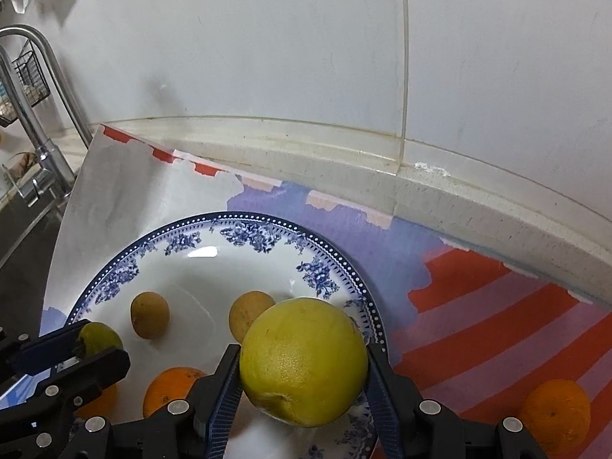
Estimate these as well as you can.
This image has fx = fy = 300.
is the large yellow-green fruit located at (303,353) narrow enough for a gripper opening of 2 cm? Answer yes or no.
no
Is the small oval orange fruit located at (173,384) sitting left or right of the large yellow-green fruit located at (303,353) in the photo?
left
